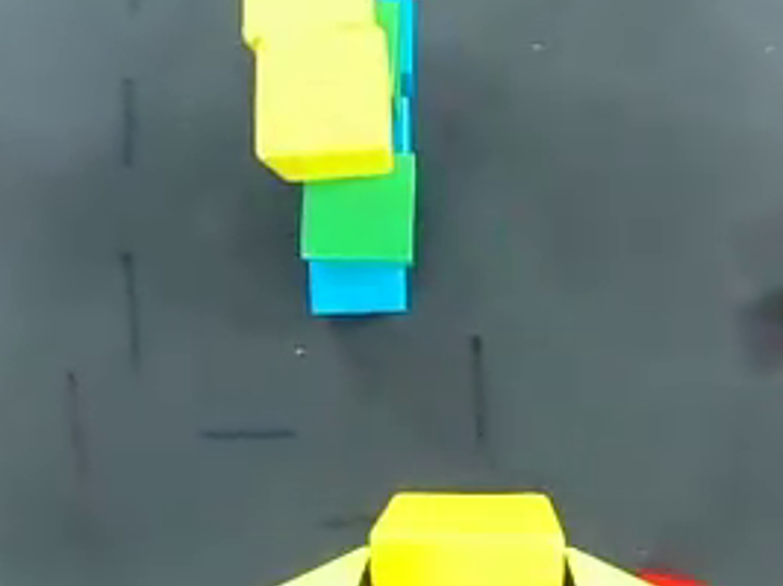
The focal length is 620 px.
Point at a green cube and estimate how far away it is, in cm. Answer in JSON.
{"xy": [360, 219], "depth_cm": 16.3}
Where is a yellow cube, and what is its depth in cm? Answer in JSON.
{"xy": [322, 80], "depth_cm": 13.0}
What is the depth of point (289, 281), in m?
0.219
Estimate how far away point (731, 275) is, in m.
0.233
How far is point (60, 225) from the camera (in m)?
0.210
